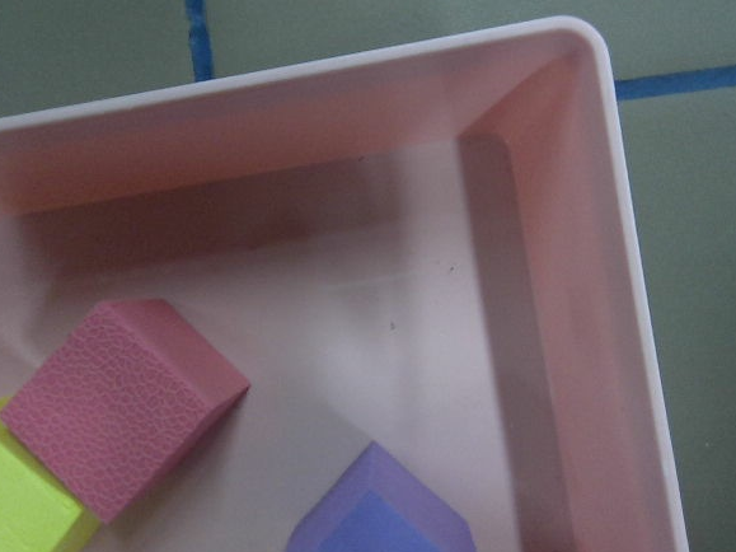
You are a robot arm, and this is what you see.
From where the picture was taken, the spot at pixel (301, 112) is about 22.2 cm away.
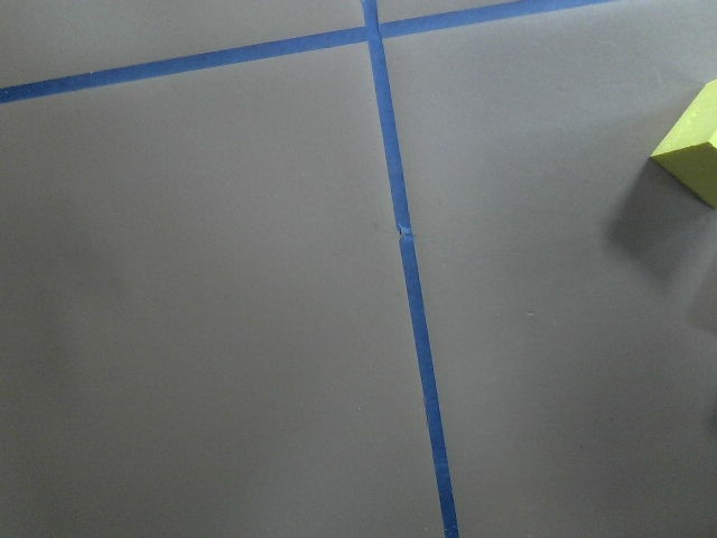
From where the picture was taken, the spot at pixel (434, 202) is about 35.3 cm away.
